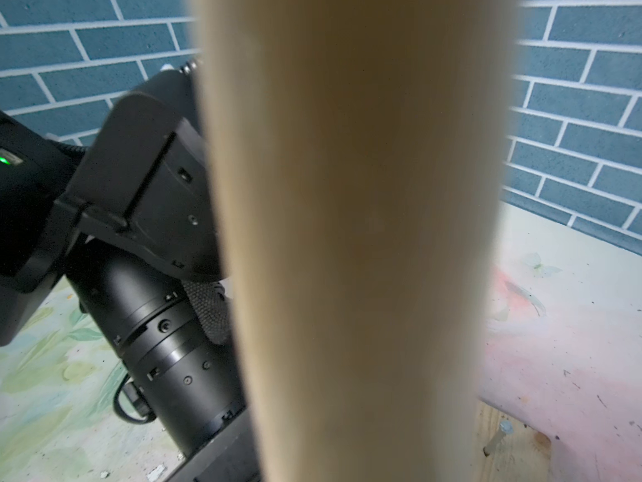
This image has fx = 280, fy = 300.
Input: From where this photo was taken, how far away is the spot at pixel column 68, row 132? Use cm. A rough figure will do. Format: JSON
Output: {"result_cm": 50}
Input: From where this photo was taken, how far away is the spot at pixel column 533, row 440? Use cm. A rough figure will do. Format: JSON
Output: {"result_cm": 18}
Input: From where this photo was taken, how far away is the spot at pixel column 36, row 450? Use cm. A rough figure will do. Format: JSON
Output: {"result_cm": 27}
Input: From where this photo was taken, how far away is the spot at pixel column 563, row 141? Use cm. A rough figure will do. Format: JSON
Output: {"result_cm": 39}
Input: From where this photo was taken, how far away is the spot at pixel column 490, row 340? Use cm. A rough figure will do. Format: JSON
Output: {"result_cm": 28}
Input: From where this photo was taken, how far away is the spot at pixel column 631, row 227? Use cm. A rough figure will do. Format: JSON
Output: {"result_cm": 36}
Input: Tell me how far into the scene the spot at pixel column 186, row 423 sits, measured from the camera. Use cm. A rough figure will do. Format: JSON
Output: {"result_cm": 13}
